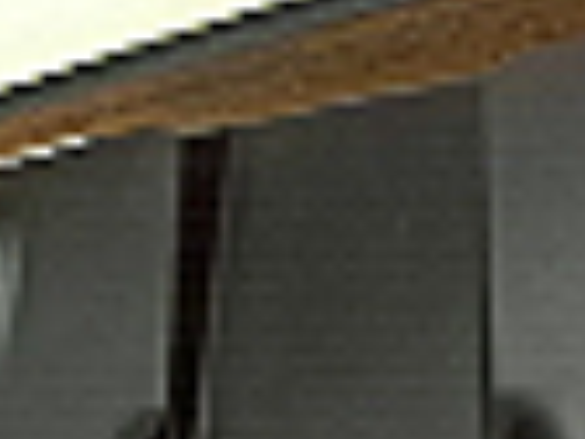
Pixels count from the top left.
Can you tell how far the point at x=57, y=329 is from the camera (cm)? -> 58.9 cm.
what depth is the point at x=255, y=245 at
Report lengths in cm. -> 58.0 cm.
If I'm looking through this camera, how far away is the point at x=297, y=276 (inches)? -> 22.0 in.
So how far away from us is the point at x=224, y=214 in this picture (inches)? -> 23.4 in.
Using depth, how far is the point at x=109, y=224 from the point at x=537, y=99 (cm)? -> 27.1 cm.
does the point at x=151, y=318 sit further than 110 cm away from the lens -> No.
